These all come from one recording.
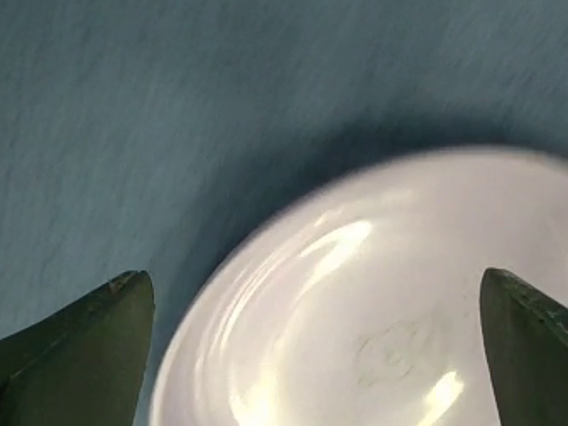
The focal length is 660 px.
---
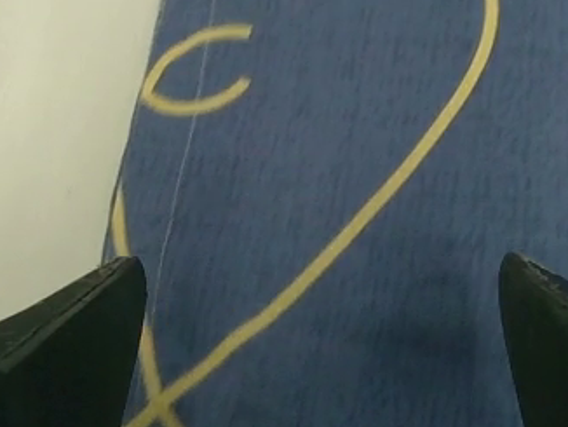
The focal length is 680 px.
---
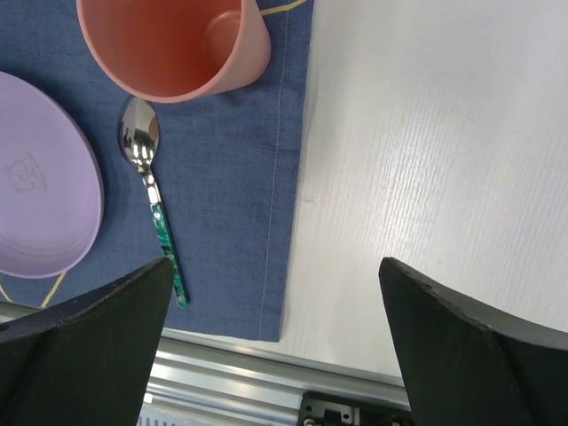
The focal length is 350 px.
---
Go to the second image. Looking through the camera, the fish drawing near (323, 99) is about 8.0 inches away.
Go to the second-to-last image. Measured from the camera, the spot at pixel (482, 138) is 7.4 inches away.
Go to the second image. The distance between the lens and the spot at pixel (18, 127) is 9.0 inches.
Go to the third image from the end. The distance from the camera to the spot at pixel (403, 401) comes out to 11.0 inches.
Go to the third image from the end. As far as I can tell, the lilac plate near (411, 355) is 10.5 inches from the camera.
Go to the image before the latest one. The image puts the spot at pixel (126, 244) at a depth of 7.8 inches.
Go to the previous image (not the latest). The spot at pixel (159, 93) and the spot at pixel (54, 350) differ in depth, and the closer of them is the spot at pixel (54, 350).
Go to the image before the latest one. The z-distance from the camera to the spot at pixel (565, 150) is 7.2 inches.
